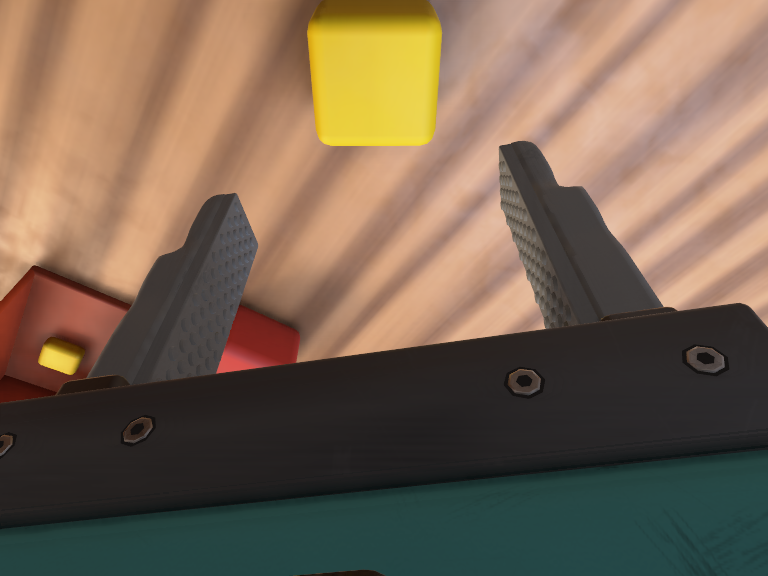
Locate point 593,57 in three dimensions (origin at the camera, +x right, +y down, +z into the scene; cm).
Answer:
(11.3, -12.4, 26.7)

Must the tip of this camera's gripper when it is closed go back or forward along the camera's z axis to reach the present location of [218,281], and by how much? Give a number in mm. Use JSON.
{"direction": "back", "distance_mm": 24}

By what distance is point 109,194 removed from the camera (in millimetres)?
316

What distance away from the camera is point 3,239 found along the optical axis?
337 mm

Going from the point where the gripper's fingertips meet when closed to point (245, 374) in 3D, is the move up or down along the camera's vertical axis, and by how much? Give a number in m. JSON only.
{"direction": "down", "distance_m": 0.039}

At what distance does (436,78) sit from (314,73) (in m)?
0.056

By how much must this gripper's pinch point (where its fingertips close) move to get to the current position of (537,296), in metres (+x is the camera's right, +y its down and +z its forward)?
(0.039, 0.029, -0.037)

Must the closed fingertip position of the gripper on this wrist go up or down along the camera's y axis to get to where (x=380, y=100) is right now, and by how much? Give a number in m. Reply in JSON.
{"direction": "up", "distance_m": 0.060}

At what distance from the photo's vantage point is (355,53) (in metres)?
0.218

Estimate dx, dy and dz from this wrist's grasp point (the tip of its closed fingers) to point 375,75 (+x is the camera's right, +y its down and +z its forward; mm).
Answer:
(0, -69, 73)

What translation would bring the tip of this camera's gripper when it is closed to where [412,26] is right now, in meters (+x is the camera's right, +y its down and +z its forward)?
(0.016, -0.085, 0.062)

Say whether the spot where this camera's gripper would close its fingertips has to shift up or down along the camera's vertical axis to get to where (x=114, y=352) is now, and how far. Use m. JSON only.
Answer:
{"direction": "down", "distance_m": 0.040}

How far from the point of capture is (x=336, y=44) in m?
0.215

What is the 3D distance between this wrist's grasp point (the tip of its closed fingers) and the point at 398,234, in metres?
0.188

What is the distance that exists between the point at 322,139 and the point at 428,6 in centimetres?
7.8

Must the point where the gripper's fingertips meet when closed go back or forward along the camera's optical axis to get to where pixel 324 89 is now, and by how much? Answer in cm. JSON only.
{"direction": "forward", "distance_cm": 7.8}

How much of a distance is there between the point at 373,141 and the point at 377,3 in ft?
0.203

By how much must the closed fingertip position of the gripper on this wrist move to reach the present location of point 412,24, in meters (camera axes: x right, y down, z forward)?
(0.016, -0.086, 0.062)

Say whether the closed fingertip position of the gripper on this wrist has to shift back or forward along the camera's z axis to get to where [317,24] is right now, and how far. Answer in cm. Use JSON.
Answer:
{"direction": "forward", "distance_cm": 6.2}

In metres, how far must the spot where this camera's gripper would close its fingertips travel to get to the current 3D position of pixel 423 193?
0.173
